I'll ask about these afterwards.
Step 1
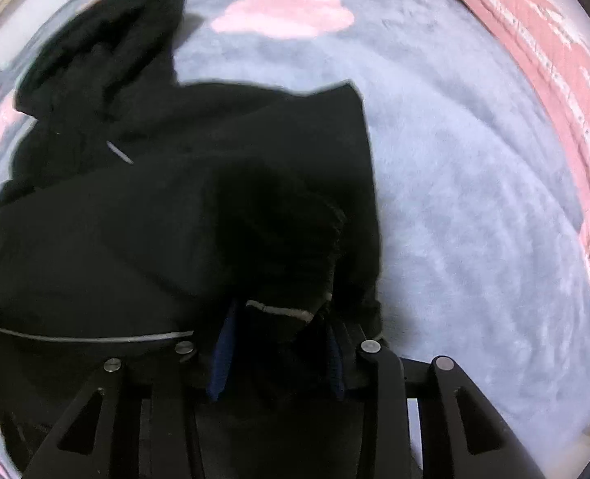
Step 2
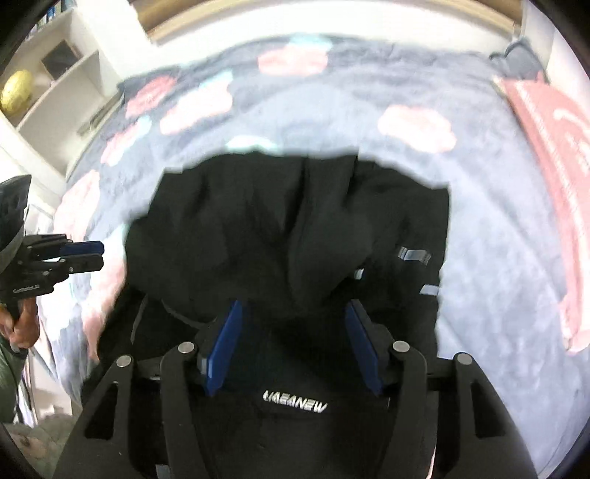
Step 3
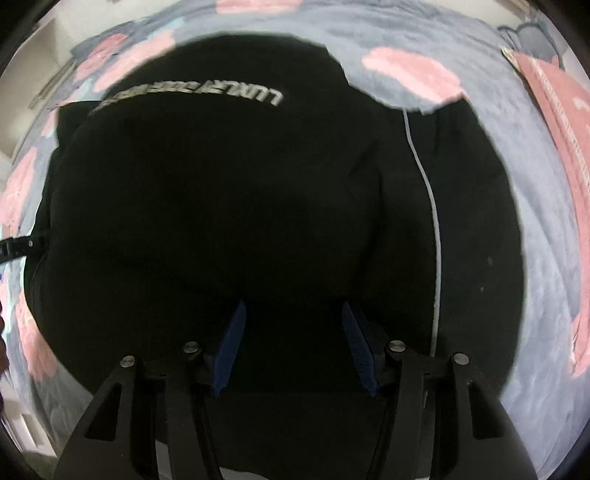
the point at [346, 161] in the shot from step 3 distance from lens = 145 millimeters.
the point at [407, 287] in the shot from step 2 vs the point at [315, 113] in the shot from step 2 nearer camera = The point at [407, 287] in the shot from step 2.
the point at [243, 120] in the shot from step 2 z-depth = 451 millimeters.
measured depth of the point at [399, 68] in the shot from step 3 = 229 millimeters.
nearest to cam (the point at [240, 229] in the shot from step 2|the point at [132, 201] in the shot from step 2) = The point at [240, 229] in the shot from step 2.
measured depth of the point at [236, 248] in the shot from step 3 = 125 millimeters.
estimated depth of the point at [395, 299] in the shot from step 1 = 132 millimeters.
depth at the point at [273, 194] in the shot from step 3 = 131 millimeters.
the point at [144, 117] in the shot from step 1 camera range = 150 millimeters.
